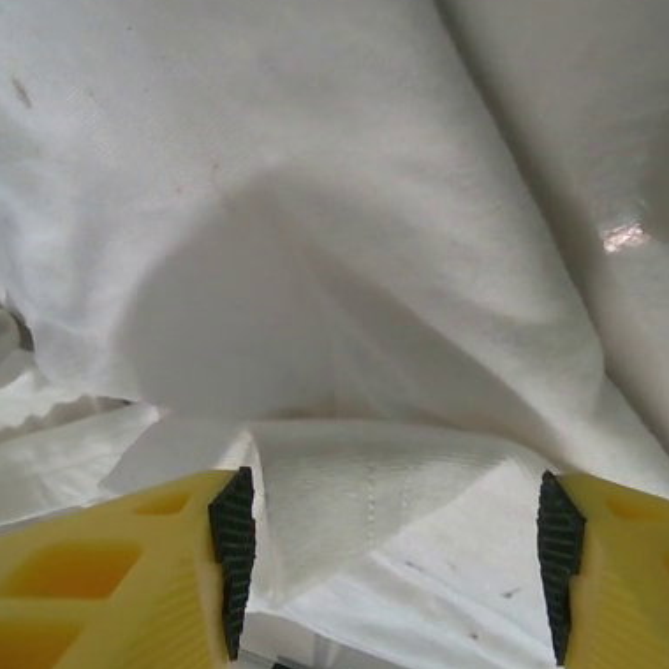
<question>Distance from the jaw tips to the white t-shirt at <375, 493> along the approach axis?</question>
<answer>4 cm.</answer>
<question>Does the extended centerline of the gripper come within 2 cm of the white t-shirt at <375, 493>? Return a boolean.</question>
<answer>False</answer>
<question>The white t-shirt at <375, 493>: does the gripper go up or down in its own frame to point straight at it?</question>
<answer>Down.</answer>
